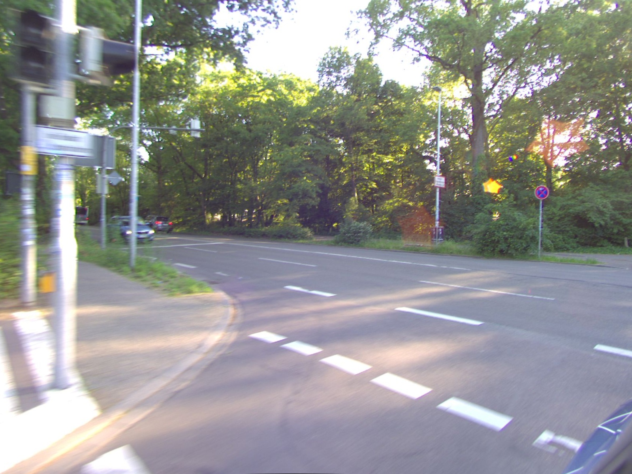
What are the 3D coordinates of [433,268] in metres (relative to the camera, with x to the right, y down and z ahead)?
(3.57, 0.92, 12.22)

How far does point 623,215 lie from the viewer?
23020mm

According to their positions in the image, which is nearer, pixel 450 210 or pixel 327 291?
pixel 327 291

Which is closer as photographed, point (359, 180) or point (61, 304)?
point (61, 304)

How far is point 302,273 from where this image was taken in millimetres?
10849

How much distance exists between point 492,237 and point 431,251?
318 centimetres

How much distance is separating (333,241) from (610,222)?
15916 millimetres

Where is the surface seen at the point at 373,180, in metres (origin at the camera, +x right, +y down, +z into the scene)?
(5.55, -5.29, 38.20)

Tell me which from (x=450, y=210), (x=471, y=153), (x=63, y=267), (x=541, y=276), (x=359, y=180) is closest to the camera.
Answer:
(x=63, y=267)

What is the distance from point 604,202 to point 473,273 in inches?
641

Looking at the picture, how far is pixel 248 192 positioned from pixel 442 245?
54.8 ft

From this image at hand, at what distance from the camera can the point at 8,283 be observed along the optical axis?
20.3ft

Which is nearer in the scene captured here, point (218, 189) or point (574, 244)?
point (574, 244)

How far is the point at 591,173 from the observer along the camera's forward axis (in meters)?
30.1

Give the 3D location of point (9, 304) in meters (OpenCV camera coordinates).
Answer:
(-4.72, 1.01, 5.82)

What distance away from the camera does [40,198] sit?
19.4 meters

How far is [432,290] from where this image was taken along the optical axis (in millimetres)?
8534

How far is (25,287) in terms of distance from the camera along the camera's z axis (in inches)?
253

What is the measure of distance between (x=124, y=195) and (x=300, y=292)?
52120 millimetres

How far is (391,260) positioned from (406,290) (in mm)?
5453

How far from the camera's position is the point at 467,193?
31.9 m

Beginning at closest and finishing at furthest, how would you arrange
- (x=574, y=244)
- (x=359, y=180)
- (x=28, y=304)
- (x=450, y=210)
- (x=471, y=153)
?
(x=28, y=304) < (x=574, y=244) < (x=450, y=210) < (x=471, y=153) < (x=359, y=180)

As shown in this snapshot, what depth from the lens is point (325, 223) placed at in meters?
38.6
